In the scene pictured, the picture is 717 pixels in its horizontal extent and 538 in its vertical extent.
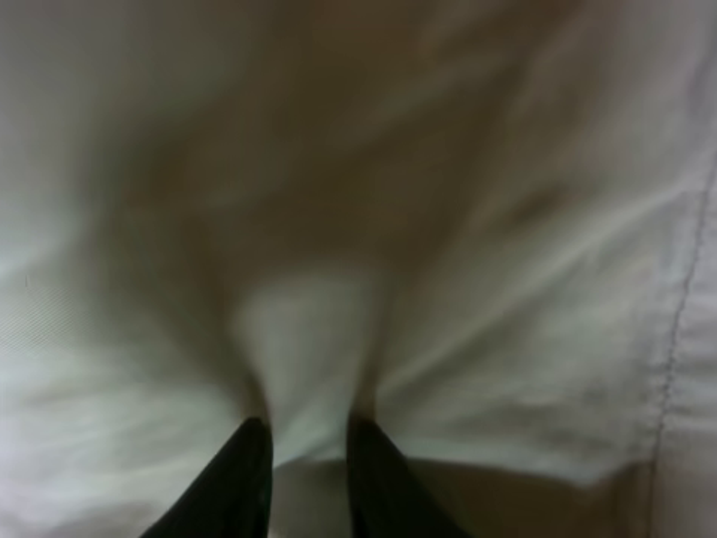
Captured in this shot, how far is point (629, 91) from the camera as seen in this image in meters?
0.07

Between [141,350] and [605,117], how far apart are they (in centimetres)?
9.0

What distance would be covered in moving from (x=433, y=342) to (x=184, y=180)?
0.06 metres

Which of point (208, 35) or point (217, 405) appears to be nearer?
point (208, 35)

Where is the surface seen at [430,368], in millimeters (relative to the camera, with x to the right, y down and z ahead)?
(14, 20, 99)

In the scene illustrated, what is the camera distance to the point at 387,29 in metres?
0.06

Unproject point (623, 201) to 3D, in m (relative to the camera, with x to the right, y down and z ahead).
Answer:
(0.040, -0.010, 0.079)

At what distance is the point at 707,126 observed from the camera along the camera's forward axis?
72mm

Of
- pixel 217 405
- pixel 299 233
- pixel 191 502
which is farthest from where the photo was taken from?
pixel 217 405

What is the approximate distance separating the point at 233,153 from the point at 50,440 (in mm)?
92

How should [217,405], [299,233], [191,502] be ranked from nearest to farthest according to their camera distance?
[191,502]
[299,233]
[217,405]

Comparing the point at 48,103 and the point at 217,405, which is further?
the point at 217,405

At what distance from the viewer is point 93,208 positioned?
0.08 m

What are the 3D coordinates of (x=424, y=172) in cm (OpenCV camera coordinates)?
(1.0, -1.4, 7.4)

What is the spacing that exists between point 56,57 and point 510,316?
8.4cm

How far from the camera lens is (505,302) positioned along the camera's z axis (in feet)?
0.30

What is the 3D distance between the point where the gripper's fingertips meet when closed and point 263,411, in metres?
0.01

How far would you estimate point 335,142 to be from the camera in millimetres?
71

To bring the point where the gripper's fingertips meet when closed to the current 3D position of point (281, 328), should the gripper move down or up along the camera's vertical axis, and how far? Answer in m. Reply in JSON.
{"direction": "up", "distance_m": 0.023}

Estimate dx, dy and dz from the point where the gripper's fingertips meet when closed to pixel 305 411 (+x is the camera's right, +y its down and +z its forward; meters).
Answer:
(-0.002, -0.003, 0.011)

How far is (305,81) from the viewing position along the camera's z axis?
0.07 m

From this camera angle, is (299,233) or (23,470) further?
(23,470)

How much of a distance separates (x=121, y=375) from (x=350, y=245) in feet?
0.19

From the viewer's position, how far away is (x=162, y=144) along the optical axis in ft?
0.23

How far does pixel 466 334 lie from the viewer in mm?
94

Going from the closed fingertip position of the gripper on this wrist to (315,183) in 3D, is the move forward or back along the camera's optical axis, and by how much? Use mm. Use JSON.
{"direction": "back", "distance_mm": 20}
